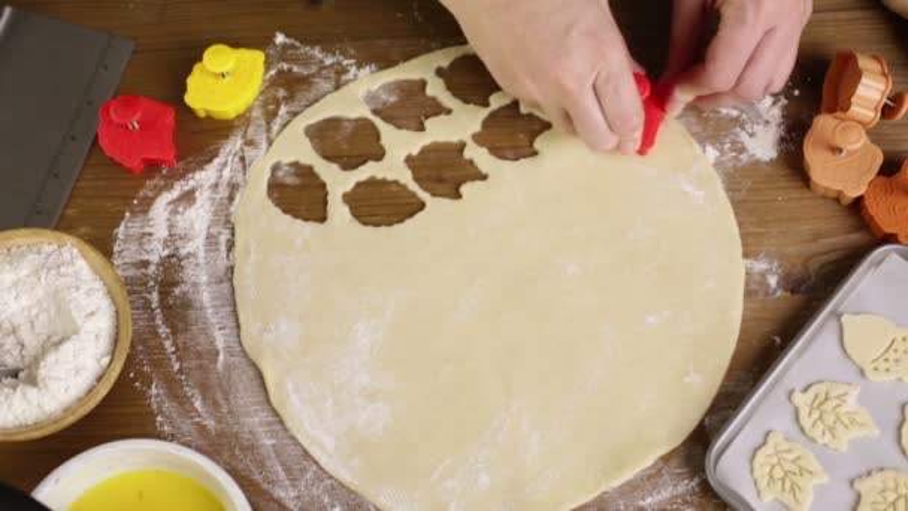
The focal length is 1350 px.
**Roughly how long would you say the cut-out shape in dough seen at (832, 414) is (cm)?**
Taking its longest dimension, the cut-out shape in dough seen at (832, 414) measures about 6.0 centimetres.

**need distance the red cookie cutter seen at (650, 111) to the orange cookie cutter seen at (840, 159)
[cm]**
Between the red cookie cutter seen at (650, 111) and the orange cookie cutter seen at (840, 159), the distance is 13.9 centimetres.

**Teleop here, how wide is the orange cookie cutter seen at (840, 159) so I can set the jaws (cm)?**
Width-wise, the orange cookie cutter seen at (840, 159) comes in at 5.1 centimetres.

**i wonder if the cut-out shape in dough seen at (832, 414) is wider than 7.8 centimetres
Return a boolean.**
False

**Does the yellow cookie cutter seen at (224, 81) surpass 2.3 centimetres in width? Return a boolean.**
True

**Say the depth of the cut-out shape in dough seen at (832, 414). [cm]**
Along the camera's viewing axis, the cut-out shape in dough seen at (832, 414) is 86.8 centimetres out.

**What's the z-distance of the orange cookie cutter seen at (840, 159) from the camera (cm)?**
Measured from the camera, the orange cookie cutter seen at (840, 159) is 93.5 centimetres away.

